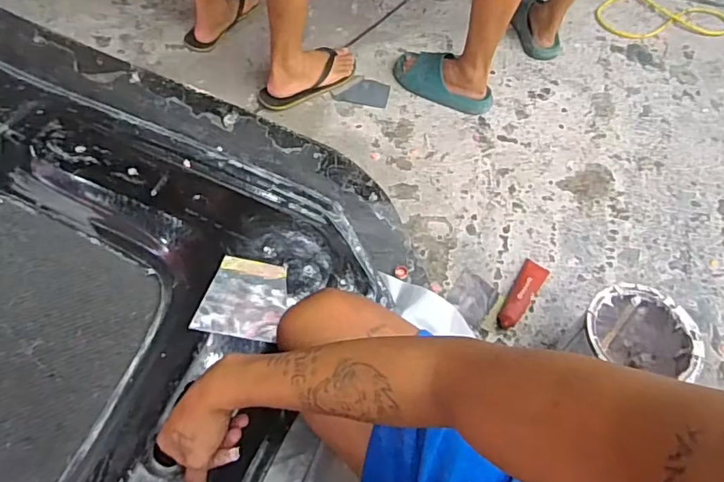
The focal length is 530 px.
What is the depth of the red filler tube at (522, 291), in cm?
100.3
